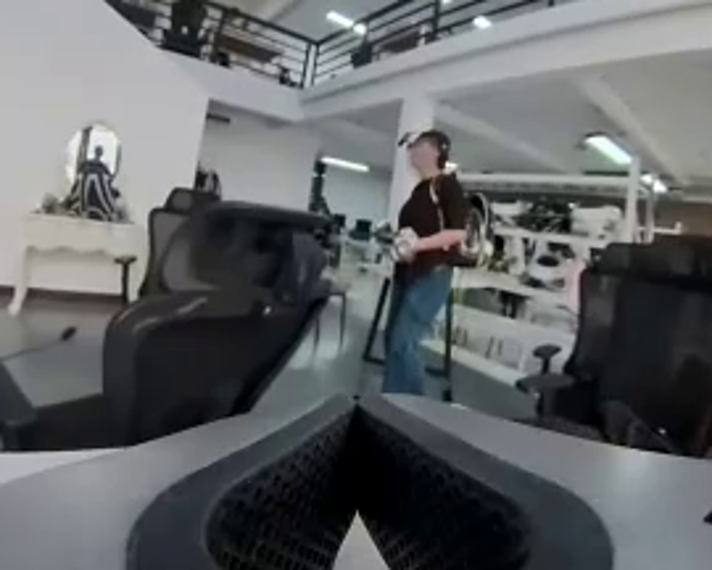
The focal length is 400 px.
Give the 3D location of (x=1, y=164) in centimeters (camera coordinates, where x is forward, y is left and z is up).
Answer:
(232.5, 270.7, 78.3)

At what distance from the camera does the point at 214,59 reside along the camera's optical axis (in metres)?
4.357

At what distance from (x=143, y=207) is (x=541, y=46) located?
345.1 cm

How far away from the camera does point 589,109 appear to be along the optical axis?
3.300m

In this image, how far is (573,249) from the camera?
8.637ft

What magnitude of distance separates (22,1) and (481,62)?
3.740 meters

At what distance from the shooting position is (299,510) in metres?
0.089

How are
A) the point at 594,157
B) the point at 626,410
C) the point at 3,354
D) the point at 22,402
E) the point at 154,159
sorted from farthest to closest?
the point at 594,157, the point at 154,159, the point at 3,354, the point at 626,410, the point at 22,402

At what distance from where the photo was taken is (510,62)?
2621mm

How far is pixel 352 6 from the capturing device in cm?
516.1

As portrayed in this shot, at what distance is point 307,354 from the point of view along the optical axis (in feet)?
11.344

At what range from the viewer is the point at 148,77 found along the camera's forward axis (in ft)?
9.295

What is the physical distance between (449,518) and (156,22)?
217.42 inches

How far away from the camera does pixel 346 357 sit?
3539mm

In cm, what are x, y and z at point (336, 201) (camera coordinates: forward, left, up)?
(627.5, 31.5, 132.2)

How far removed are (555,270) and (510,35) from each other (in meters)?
1.796

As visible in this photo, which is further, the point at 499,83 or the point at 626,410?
the point at 499,83

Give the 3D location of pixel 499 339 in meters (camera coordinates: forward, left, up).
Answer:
(3.491, -1.262, -0.502)

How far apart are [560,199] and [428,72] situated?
1634mm

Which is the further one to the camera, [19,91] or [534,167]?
[534,167]

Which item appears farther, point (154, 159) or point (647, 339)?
point (154, 159)

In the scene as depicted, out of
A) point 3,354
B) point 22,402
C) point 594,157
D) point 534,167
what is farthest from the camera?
point 534,167

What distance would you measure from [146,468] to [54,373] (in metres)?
2.421
